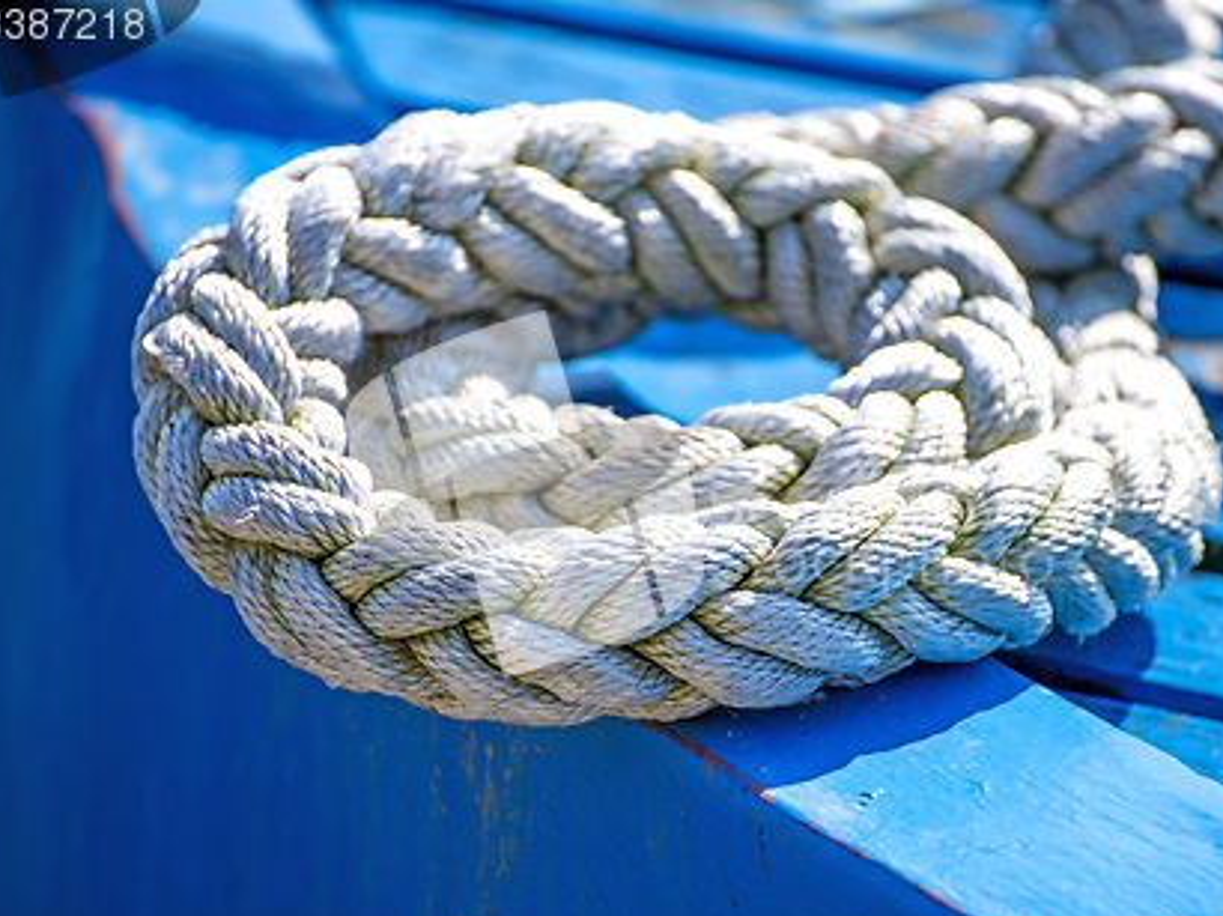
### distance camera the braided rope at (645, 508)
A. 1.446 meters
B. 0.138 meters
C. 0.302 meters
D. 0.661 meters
D

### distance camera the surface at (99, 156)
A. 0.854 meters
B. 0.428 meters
A

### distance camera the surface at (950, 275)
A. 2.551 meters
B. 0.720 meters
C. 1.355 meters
B

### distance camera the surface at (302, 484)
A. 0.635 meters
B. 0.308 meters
A

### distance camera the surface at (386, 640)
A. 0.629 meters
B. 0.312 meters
A

